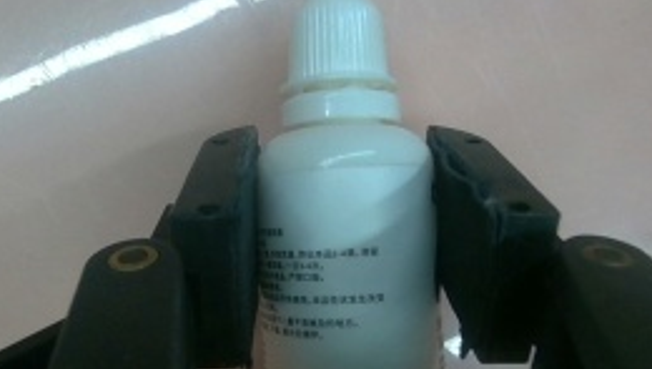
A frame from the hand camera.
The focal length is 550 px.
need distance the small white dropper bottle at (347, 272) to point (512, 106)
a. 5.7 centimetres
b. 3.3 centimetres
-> a. 5.7 centimetres
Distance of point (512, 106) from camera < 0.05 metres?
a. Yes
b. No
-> b. No
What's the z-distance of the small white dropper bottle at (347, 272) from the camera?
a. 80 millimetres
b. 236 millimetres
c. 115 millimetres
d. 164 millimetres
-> a. 80 millimetres
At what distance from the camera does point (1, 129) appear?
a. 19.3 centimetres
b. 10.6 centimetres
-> b. 10.6 centimetres
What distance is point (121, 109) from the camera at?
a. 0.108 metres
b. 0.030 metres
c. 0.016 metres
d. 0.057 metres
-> a. 0.108 metres
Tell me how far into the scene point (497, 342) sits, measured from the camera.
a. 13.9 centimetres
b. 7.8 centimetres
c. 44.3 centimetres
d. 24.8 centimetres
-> b. 7.8 centimetres
